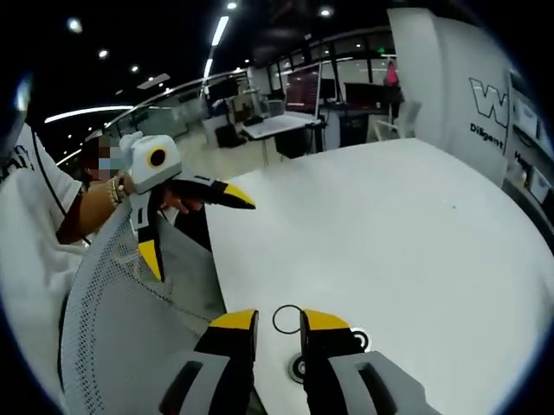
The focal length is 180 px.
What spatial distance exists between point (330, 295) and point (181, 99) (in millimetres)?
5869

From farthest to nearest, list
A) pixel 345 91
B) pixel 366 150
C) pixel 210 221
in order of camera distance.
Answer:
pixel 345 91, pixel 366 150, pixel 210 221

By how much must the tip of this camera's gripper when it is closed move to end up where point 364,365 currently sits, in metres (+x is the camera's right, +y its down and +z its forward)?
(0.026, -0.011, -0.082)

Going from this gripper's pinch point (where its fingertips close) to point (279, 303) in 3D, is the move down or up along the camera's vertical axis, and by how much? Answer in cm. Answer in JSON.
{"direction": "down", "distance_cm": 5.8}

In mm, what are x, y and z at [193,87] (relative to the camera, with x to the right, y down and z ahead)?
(-2470, -3795, 3824)

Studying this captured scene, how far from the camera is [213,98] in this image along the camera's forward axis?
2736 mm

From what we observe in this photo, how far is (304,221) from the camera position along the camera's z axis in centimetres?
36.7

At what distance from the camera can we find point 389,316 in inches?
7.75

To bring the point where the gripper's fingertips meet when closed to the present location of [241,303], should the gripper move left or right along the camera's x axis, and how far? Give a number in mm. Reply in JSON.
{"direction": "left", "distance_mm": 59}

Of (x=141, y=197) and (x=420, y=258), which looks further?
(x=420, y=258)

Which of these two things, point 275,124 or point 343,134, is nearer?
point 275,124

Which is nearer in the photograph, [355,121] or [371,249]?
[371,249]

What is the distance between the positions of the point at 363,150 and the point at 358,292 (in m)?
0.604

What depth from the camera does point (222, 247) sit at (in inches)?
13.38

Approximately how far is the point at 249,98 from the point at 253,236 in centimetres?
422.4

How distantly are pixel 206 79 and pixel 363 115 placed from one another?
4594 mm

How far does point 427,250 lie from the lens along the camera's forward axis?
26.1 centimetres

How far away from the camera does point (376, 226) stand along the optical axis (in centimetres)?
32.7

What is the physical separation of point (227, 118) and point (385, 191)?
143.22 inches

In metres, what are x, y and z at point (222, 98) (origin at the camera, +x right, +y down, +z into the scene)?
(-1.063, -2.287, 2.778)

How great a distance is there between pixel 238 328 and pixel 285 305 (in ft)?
0.568

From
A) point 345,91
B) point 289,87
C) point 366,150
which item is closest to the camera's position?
point 366,150

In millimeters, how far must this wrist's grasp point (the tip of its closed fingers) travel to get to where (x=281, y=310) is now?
126

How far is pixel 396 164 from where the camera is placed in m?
0.525

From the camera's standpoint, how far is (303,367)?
0.505 ft

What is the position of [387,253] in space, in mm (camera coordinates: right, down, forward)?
(188, 60, 277)

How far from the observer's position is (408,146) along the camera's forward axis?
67.5 centimetres
